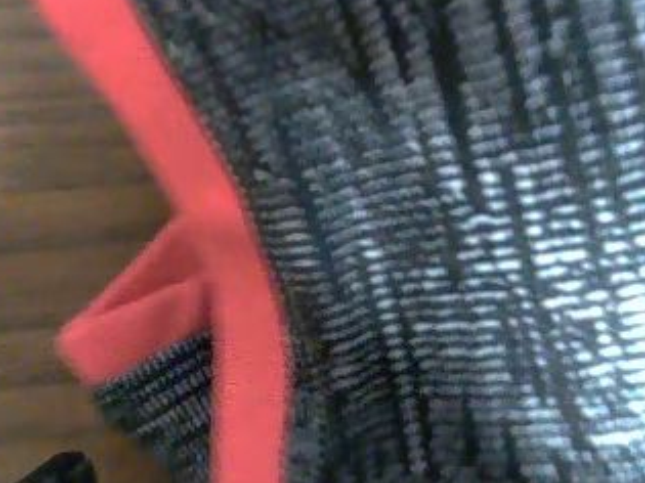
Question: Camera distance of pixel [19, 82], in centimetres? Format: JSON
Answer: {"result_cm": 11.4}

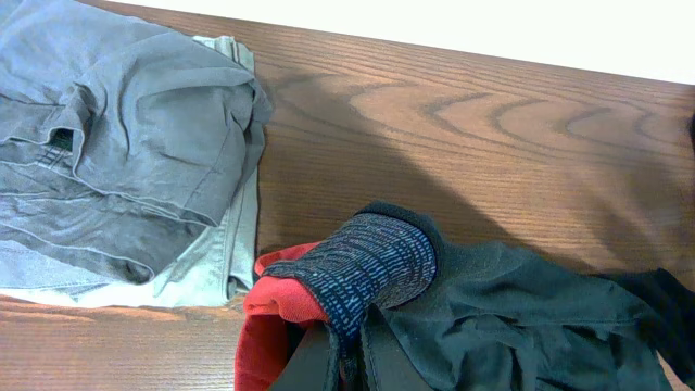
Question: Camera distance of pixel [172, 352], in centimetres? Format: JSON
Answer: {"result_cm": 32.2}

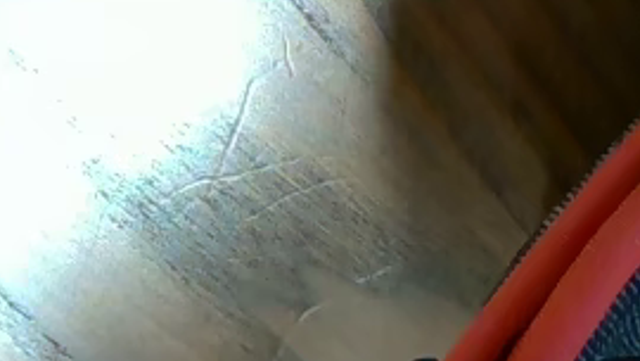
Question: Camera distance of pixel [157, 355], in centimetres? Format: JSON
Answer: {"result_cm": 15.0}

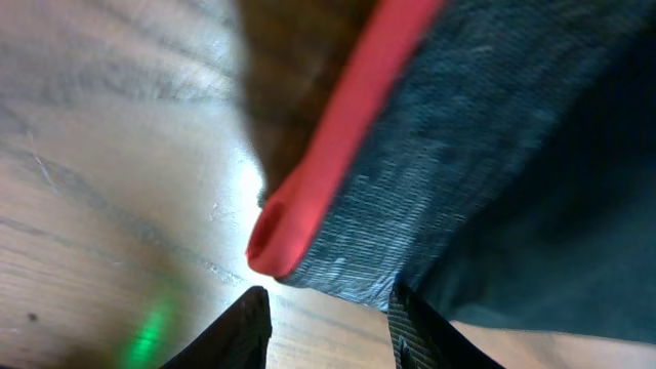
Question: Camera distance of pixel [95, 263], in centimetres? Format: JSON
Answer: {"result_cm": 11.7}

